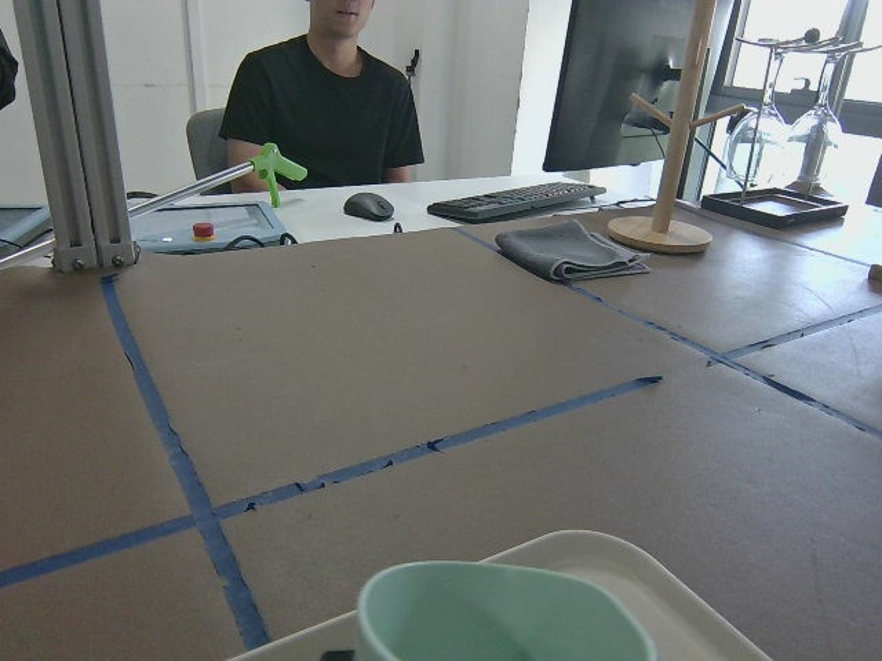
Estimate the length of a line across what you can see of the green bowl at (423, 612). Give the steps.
True size ≈ 7.1 cm
Opposite edges: (357, 611), (627, 611)
Size in pixels = 627 − 357 = 270 px
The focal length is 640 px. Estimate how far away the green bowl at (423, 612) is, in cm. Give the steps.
Distance = focal length × true size / size in pixels = 640 × 7.1 / 270 = 16.8 cm
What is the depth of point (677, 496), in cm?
34.6
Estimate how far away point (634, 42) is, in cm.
105.6
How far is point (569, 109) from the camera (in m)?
1.004
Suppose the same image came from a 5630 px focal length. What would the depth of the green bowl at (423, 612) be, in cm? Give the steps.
Distance = focal length × true size / size in pixels = 5630 × 7.1 / 270 = 148.0 cm
